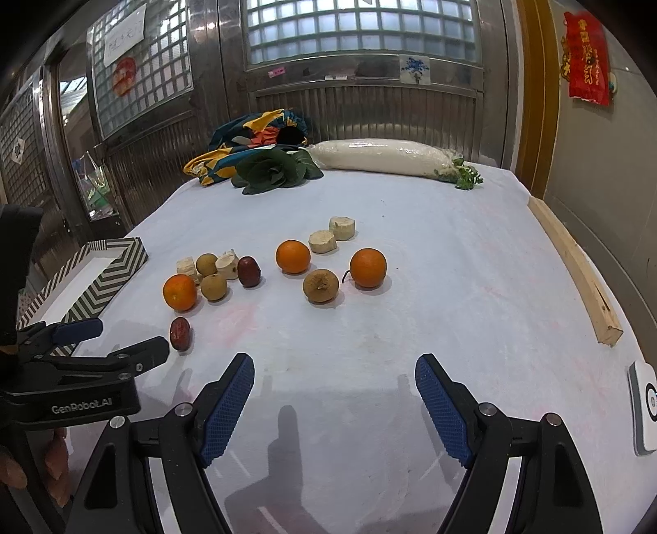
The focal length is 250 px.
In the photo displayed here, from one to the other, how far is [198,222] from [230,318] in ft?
0.811

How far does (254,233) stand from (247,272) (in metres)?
0.106

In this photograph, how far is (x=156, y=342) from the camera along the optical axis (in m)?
0.136

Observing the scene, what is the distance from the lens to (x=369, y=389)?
0.493 feet

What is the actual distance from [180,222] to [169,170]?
0.621 meters

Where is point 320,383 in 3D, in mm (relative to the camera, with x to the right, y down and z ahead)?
(-7, 59, 156)

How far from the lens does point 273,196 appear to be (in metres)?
0.395

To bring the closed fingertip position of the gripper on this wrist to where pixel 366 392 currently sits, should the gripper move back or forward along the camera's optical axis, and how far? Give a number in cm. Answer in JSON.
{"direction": "forward", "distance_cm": 1.9}

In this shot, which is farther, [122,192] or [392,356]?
[122,192]

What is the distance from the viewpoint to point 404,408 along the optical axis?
0.138 meters

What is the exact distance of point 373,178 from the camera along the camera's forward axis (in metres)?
0.427

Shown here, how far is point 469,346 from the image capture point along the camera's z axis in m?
0.164

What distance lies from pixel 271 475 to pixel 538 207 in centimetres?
49.2

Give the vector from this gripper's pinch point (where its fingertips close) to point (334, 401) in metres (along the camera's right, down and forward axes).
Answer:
(0.001, 0.031, 0.017)

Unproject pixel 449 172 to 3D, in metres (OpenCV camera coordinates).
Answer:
(0.218, -0.220, 0.392)

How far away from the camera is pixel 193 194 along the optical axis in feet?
1.604

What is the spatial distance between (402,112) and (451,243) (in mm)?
492

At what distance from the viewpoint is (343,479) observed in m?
0.109

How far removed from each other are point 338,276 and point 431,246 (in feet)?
0.367

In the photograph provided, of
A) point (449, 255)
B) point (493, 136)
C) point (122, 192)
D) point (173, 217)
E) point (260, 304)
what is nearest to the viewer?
point (260, 304)

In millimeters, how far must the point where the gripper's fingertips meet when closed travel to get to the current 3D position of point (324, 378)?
36

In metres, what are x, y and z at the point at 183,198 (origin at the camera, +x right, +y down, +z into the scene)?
(-0.334, -0.214, 0.479)

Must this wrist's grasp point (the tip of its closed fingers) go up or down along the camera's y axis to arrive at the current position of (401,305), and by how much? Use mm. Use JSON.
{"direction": "up", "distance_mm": 26}

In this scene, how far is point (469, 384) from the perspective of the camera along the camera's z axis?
0.142 m

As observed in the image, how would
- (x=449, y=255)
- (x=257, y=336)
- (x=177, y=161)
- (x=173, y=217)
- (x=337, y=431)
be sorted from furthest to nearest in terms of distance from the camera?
(x=177, y=161)
(x=173, y=217)
(x=449, y=255)
(x=257, y=336)
(x=337, y=431)

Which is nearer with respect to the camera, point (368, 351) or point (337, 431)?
point (337, 431)

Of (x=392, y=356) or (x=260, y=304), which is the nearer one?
(x=392, y=356)
